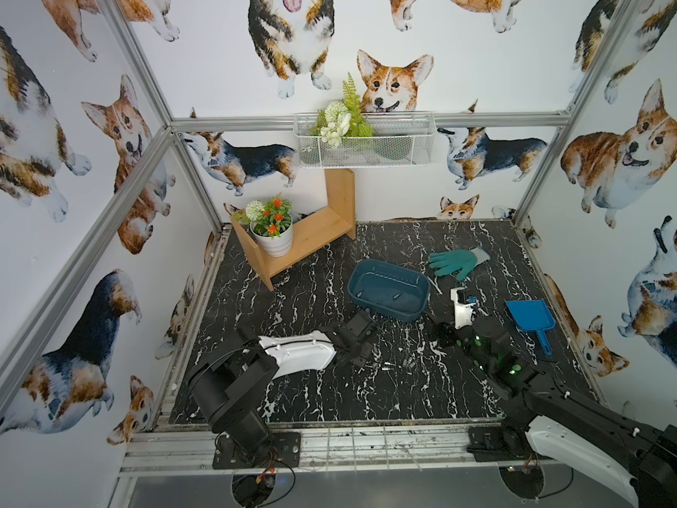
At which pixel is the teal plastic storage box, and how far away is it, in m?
(390, 290), 1.053 m
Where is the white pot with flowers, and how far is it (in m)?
(271, 223), 0.941 m
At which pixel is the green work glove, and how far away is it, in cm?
(444, 263), 109.8 cm
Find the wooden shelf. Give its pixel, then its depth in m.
(313, 233), 1.138 m
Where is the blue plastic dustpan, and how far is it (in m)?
(530, 315), 0.978 m
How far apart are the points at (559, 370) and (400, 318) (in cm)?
45.3
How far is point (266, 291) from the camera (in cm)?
105.1
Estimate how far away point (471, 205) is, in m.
1.237
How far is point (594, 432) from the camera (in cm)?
49.2
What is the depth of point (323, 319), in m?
0.980
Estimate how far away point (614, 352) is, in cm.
83.4
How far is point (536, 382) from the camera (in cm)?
58.8
